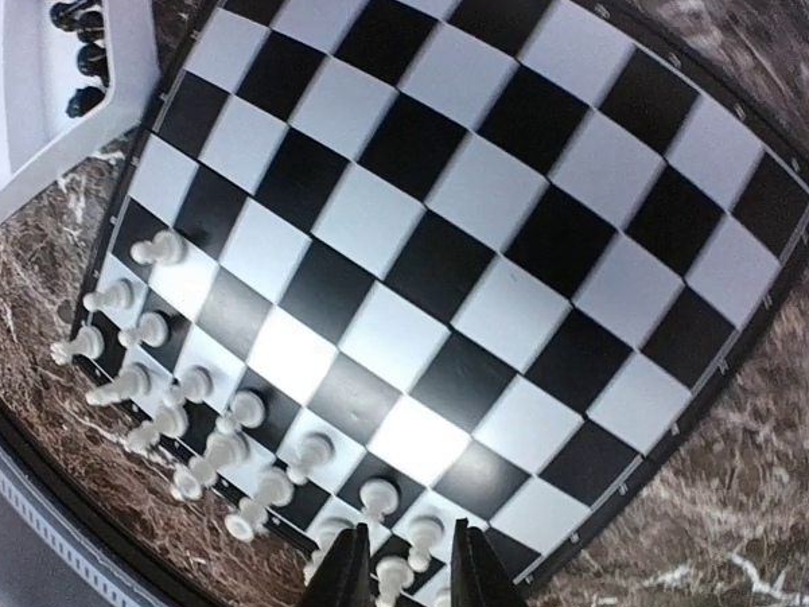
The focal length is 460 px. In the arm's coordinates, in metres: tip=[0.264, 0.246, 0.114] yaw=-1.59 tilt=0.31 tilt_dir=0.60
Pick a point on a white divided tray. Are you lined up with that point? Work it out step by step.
White divided tray: pixel (31, 136)
Spot straight below the gripper: (451, 405)
Offset right in the image ≈ -0.261 m
Offset up in the image ≈ 0.139 m
Image right, in the arm's axes = (cos(yaw), sin(yaw)) = (cos(-1.59), sin(-1.59)) = (-0.019, -1.000)
Image up, in the arm's axes = (-sin(yaw), cos(yaw)) = (1.000, -0.019)
Move = offset right × image right + offset up × image up = -0.261 × (-0.019, -1.000) + 0.139 × (1.000, -0.019) = (0.144, 0.258) m
New position = tip + move = (0.264, 0.246) + (0.144, 0.258) = (0.408, 0.504) m
Length of the move = √(0.144² + 0.258²) = 0.295 m
Lined up (within 0.02 m)? 0.295 ≥ 0.02, so no
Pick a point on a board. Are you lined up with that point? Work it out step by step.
Board: pixel (494, 234)
Spot straight below the gripper: (451, 405)
Offset right in the image ≈ 0.014 m
Offset up in the image ≈ 0.065 m
Image right, in the arm's axes = (cos(yaw), sin(yaw)) = (cos(-1.59), sin(-1.59)) = (-0.019, -1.000)
Image up, in the arm's axes = (-sin(yaw), cos(yaw)) = (1.000, -0.019)
Move = offset right × image right + offset up × image up = 0.014 × (-0.019, -1.000) + 0.065 × (1.000, -0.019) = (0.065, -0.015) m
New position = tip + move = (0.264, 0.246) + (0.065, -0.015) = (0.329, 0.231) m
Length of the move = √(0.065² + (-0.015)²) = 0.067 m
Lined up (within 0.02 m)? 0.067 ≥ 0.02, so no
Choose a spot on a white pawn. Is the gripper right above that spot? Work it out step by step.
White pawn: pixel (88, 345)
Spot straight below the gripper: (451, 405)
Offset right in the image ≈ -0.185 m
Offset up in the image ≈ 0.015 m
Image right, in the arm's axes = (cos(yaw), sin(yaw)) = (cos(-1.59), sin(-1.59)) = (-0.019, -1.000)
Image up, in the arm's axes = (-sin(yaw), cos(yaw)) = (1.000, -0.019)
Move = offset right × image right + offset up × image up = -0.185 × (-0.019, -1.000) + 0.015 × (1.000, -0.019) = (0.019, 0.185) m
New position = tip + move = (0.264, 0.246) + (0.019, 0.185) = (0.283, 0.431) m
Length of the move = √(0.019² + 0.185²) = 0.186 m
Lined up (within 0.02 m)? 0.186 ≥ 0.02, so no
